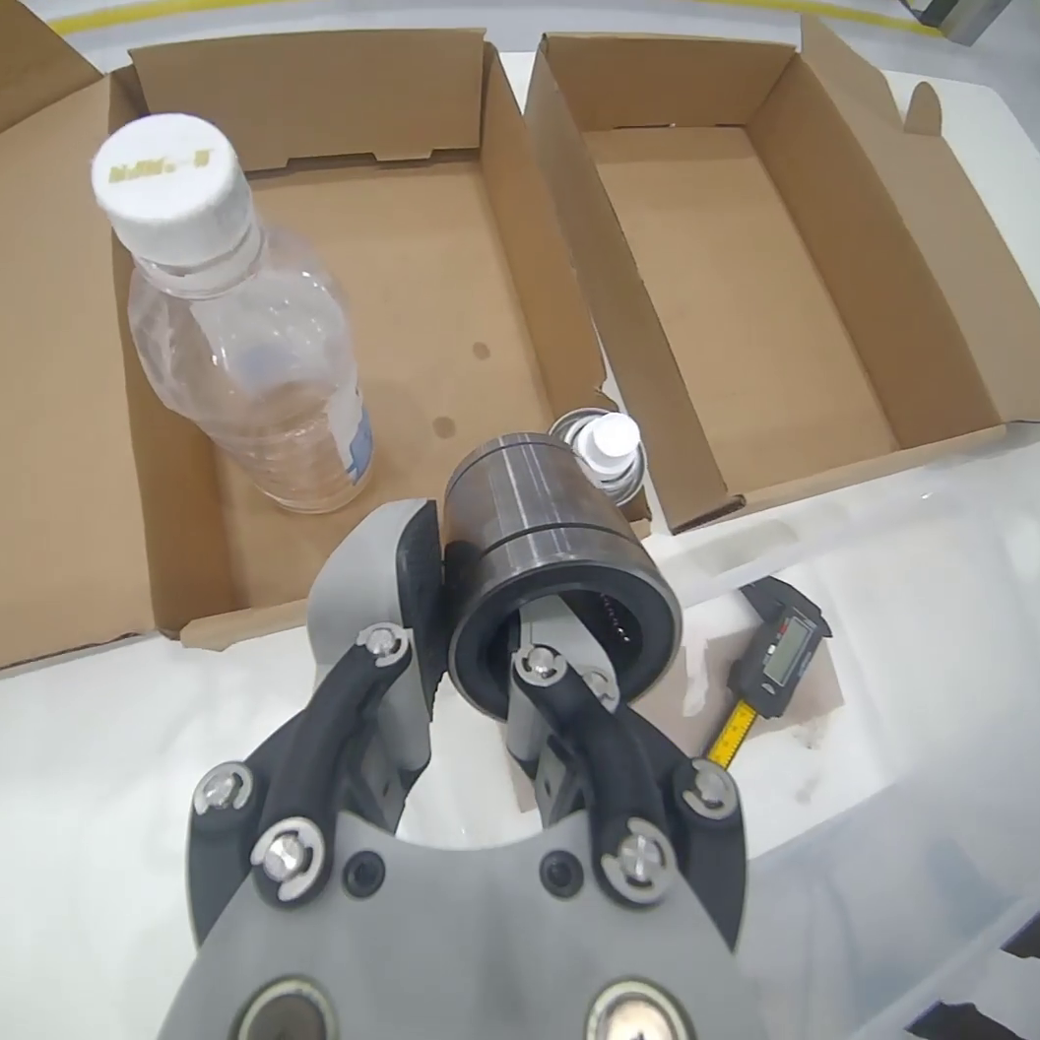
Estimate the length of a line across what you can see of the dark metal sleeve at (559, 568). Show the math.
Physical span ≈ 5.0 cm
Endpoints: (445, 585), (650, 556)
Span in the image = √((650 - 445)² + (585 - 556)²) = 207 px
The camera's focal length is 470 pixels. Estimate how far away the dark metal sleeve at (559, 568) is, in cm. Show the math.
Depth = focal length · physical span / span in the image = 470 · 5.0 / 207 = 11.4 cm
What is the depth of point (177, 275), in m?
0.104
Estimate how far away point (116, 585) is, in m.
0.184
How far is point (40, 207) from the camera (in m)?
0.221
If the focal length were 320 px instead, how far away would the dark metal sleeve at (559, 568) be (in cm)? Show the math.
Depth = focal length · physical span / span in the image = 320 · 5.0 / 207 = 7.7 cm
